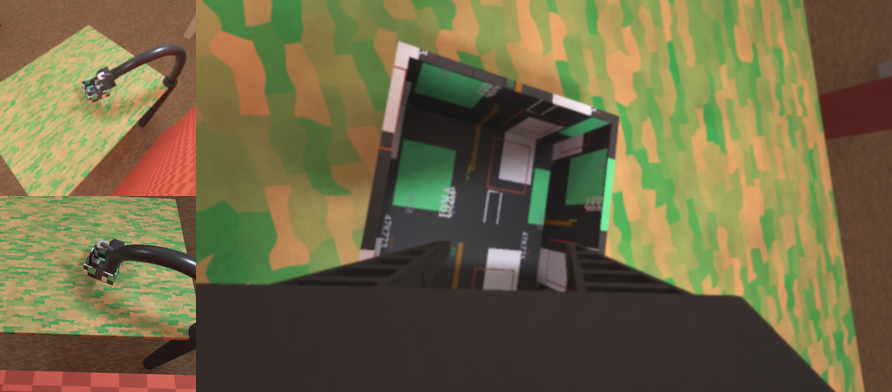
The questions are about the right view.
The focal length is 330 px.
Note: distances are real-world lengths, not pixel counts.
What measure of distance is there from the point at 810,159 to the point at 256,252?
0.574 metres

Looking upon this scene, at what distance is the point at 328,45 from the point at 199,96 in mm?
68

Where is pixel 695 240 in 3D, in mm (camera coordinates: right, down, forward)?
(153, 45, 332)

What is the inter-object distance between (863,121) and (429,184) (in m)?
2.313

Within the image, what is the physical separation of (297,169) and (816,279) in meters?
0.566

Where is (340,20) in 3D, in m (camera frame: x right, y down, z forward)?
(-0.122, -0.106, 0.203)

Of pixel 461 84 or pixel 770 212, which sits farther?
pixel 770 212

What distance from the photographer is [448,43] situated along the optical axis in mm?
231

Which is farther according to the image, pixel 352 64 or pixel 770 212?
pixel 770 212

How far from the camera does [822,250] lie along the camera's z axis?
0.440 meters

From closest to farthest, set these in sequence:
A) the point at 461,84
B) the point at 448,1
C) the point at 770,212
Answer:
the point at 461,84, the point at 448,1, the point at 770,212

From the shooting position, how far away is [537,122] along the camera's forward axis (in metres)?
0.215

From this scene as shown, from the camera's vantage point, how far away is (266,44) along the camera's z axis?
0.187m

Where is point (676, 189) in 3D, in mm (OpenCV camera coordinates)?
(130, -7, 324)

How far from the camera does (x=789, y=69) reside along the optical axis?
0.420 meters

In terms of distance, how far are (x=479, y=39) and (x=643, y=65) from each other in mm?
156

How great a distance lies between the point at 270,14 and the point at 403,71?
0.111 meters

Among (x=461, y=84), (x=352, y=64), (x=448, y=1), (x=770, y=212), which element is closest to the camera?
(x=461, y=84)

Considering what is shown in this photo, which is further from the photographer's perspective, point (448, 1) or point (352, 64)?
point (448, 1)

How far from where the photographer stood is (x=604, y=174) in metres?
0.193

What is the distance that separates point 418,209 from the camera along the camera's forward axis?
215 mm

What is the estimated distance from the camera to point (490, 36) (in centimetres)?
24.5

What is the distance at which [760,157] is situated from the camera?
0.386 metres
